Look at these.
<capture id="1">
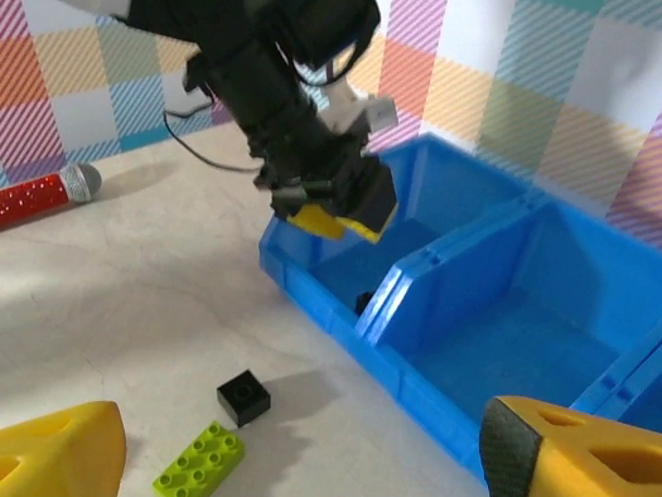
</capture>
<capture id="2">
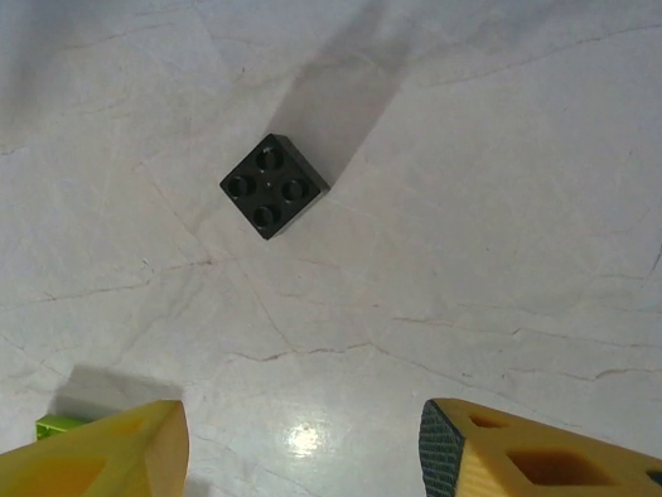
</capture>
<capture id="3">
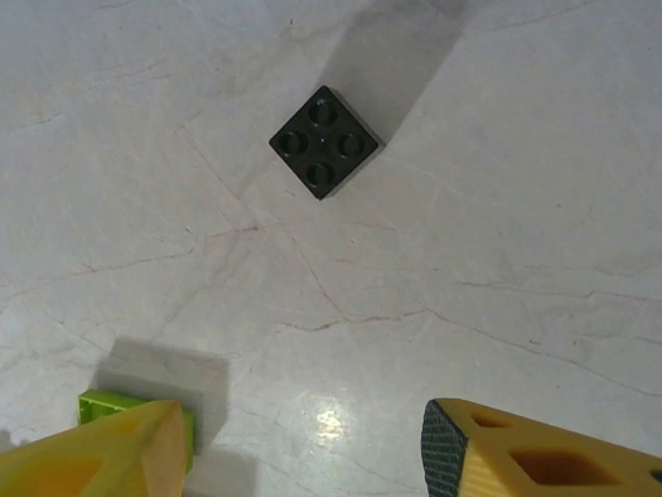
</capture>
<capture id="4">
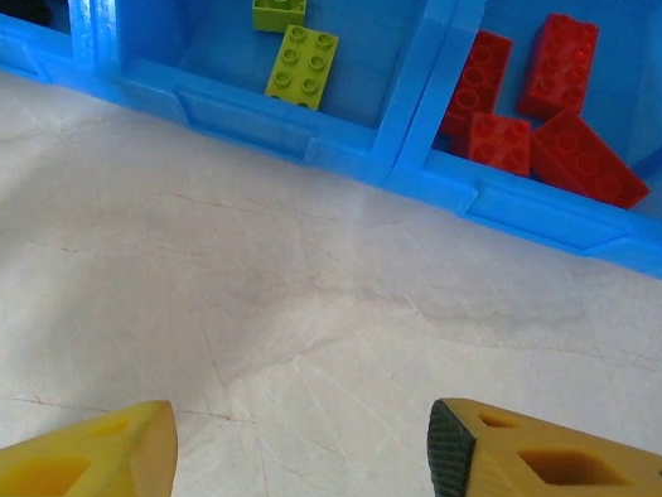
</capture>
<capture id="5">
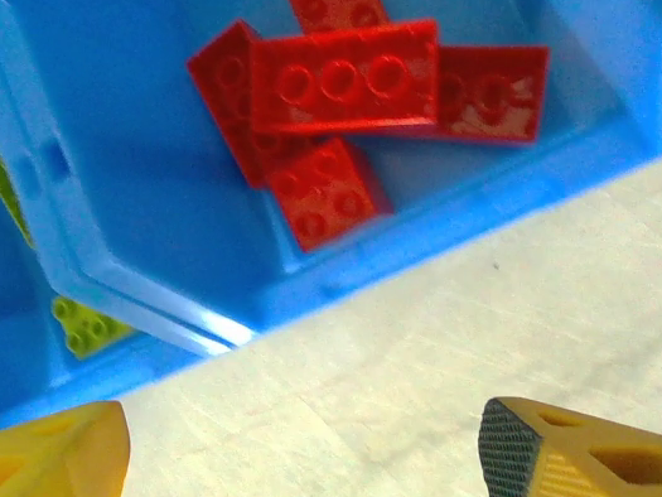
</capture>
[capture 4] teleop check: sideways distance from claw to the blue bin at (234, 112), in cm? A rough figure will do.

Roughly 3 centimetres to the left for the blue bin at (234, 112).

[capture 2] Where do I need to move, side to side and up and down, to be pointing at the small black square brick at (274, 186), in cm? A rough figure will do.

Roughly 1 centimetre to the left and 0 centimetres up.

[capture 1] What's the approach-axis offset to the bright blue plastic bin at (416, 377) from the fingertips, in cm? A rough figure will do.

Approximately 22 centimetres.

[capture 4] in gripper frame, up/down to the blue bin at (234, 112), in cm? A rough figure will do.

About 2 centimetres up.

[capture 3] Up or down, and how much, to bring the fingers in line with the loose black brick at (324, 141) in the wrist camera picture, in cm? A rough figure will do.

The loose black brick at (324, 141) is 2 centimetres up.

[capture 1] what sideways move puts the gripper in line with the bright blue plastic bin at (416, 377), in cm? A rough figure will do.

Looks like 9 centimetres to the right.

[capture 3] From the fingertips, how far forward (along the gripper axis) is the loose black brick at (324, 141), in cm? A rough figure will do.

About 12 centimetres along the axis.

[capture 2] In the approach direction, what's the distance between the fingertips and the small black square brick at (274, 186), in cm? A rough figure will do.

12 centimetres in the pointing direction.

